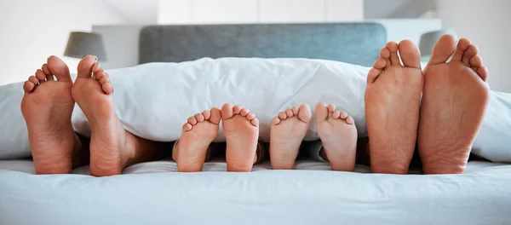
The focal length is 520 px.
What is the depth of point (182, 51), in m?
3.36
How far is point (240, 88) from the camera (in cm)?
153.2
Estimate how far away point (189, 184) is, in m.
1.16
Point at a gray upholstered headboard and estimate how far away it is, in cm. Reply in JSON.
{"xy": [263, 42], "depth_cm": 332.9}
